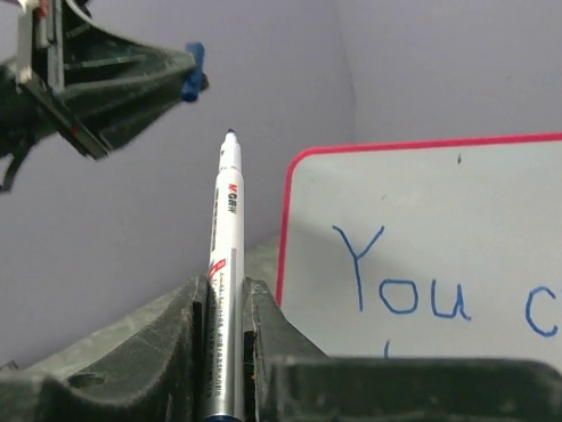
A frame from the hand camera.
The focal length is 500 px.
[request] What depth would a depth sensor at the camera report for pixel 178,266? Tell me briefly.
[reply] Along the camera's viewing axis, pixel 178,266 is 0.814 m out.
[request] At what distance from the camera does the white marker at 226,268 appear? Answer in a sentence.
[reply] The image puts the white marker at 226,268 at a depth of 0.140 m.
[request] Is the cap at 197,64 nearer to the point the photo was taken from than pixel 491,6? Reply YES or NO.
[reply] YES
[request] How far away from the viewer does pixel 486,282 sit? Tell me briefly.
[reply] Pixel 486,282 appears at a camera distance of 0.352 m.
[request] camera to pixel 263,316 distance pls
Tell me briefly.
[reply] Pixel 263,316 has a depth from the camera of 0.112 m.
[request] Estimate the distance between the camera and pixel 275,120. Tell me briefly.
[reply] The depth of pixel 275,120 is 0.868 m.
